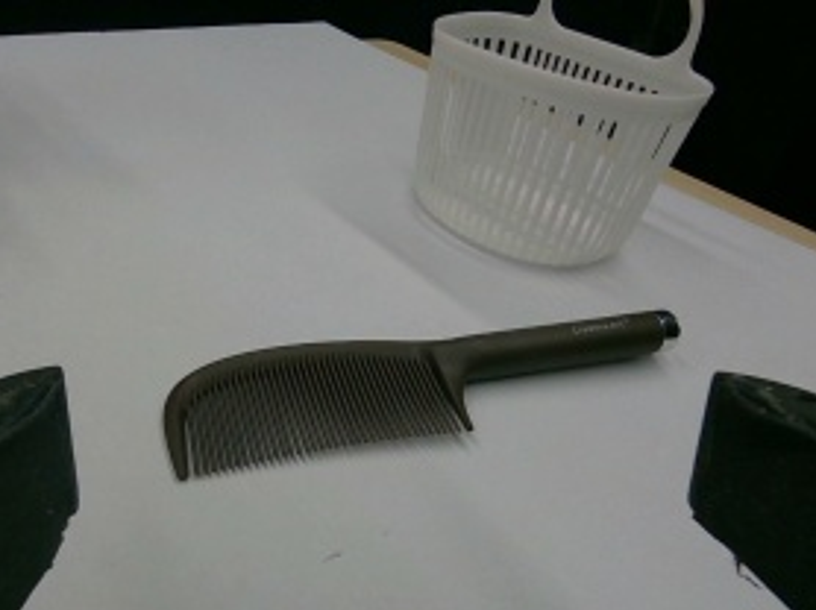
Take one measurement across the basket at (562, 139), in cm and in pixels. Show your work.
Physical size ≈ 12.8 cm
Edges: (421, 133), (688, 133)
Size in the image = 688 - 421 = 267 px
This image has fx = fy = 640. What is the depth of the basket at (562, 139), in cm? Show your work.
Depth = focal length * physical size / size in the image = 640 * 12.8 / 267 = 30.7 cm
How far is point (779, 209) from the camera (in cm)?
160.4
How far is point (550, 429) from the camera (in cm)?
24.3
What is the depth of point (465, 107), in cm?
31.2
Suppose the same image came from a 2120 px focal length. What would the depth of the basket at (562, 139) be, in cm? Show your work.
Depth = focal length * physical size / size in the image = 2120 * 12.8 / 267 = 101.6 cm
